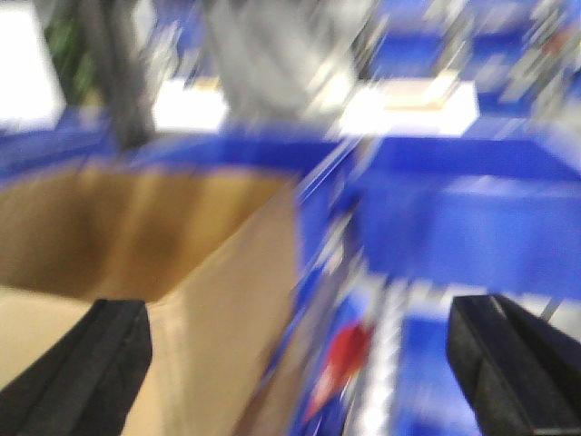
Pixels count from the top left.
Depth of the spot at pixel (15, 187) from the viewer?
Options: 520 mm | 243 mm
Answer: 520 mm
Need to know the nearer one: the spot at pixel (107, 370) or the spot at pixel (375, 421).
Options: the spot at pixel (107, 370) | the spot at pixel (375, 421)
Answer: the spot at pixel (107, 370)
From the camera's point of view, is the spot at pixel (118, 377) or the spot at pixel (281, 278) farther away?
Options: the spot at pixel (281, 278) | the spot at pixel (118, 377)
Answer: the spot at pixel (281, 278)
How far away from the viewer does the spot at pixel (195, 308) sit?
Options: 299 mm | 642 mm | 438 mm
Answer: 299 mm
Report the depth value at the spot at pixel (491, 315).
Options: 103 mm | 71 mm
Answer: 103 mm
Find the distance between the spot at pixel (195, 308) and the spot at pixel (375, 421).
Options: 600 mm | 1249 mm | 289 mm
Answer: 289 mm
